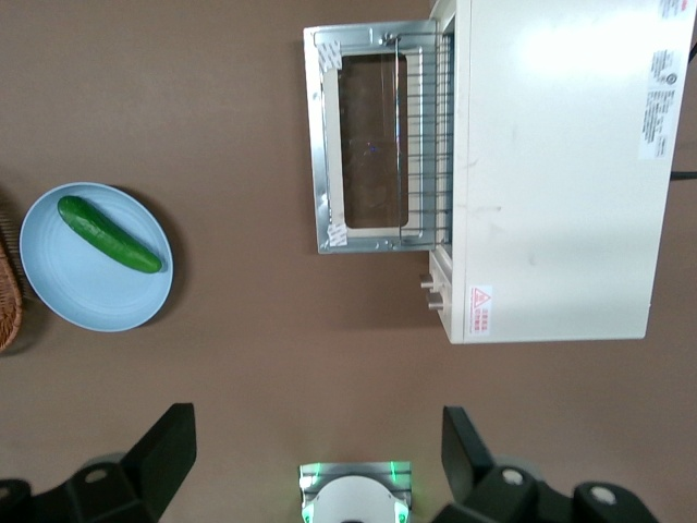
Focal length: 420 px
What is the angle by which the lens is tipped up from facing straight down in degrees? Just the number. 15
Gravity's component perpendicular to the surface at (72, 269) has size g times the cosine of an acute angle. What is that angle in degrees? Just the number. 1
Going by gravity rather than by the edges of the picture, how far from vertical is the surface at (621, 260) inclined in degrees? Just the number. 89
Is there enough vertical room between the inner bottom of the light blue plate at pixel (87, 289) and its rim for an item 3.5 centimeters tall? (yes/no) no
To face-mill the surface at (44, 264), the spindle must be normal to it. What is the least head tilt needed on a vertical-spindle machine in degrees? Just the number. 29
